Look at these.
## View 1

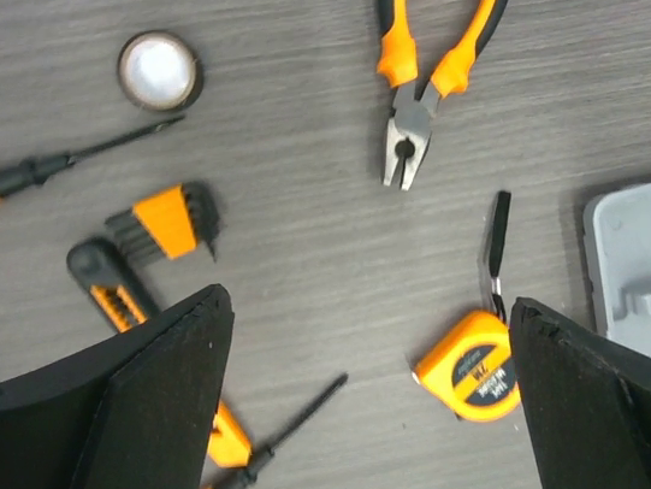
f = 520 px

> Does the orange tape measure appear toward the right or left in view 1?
Right.
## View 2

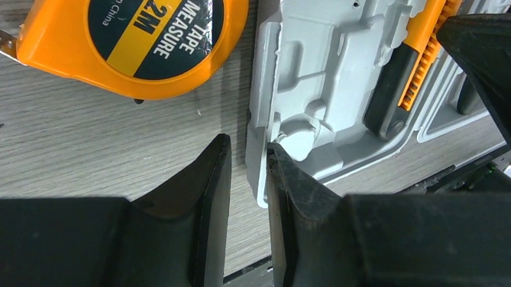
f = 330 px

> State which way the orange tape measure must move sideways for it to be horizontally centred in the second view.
Right.
